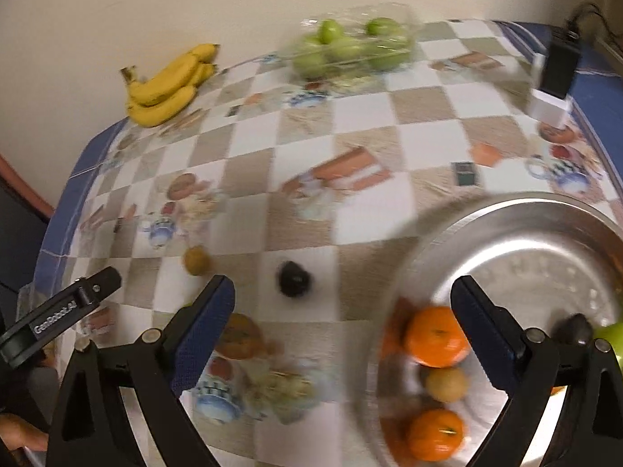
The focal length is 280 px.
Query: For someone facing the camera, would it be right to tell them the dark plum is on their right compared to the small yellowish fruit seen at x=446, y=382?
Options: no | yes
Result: yes
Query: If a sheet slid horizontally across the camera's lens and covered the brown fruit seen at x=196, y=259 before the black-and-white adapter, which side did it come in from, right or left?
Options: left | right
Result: left
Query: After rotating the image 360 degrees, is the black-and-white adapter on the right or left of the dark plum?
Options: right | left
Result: right
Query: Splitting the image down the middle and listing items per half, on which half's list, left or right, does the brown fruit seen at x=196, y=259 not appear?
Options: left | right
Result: right
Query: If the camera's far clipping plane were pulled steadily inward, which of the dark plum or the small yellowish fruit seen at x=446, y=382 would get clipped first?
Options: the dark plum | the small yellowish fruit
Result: the dark plum
